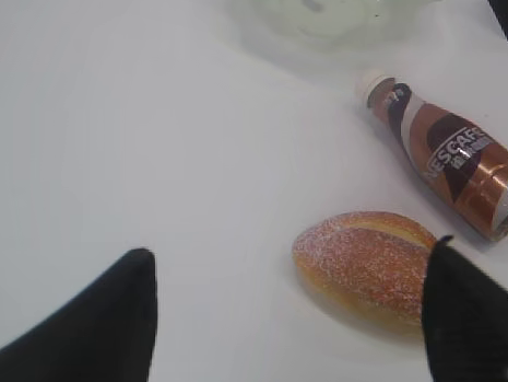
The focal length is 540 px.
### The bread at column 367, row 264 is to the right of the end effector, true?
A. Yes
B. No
A

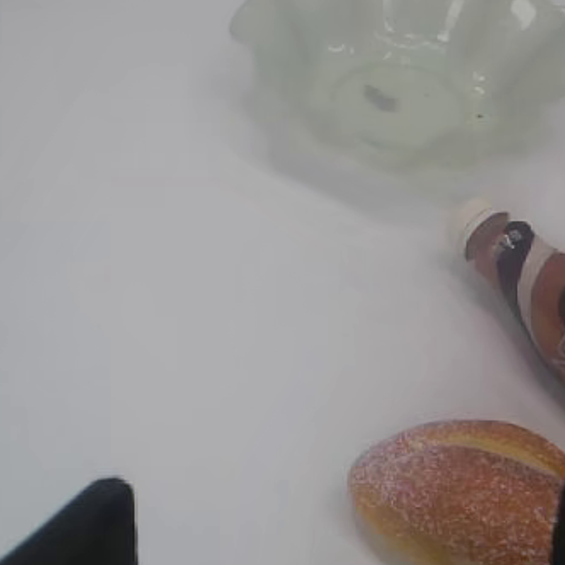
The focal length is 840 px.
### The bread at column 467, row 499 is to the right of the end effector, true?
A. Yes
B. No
A

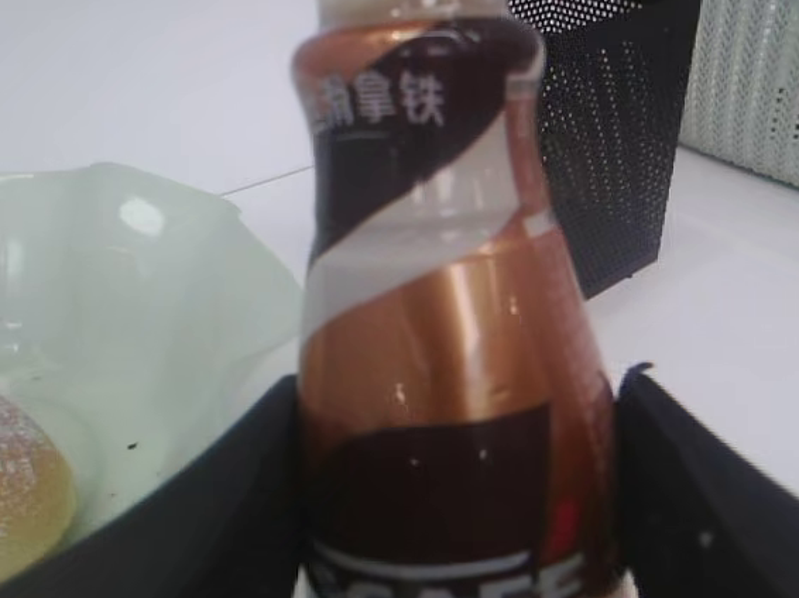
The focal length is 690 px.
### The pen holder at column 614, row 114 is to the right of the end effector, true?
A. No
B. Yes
B

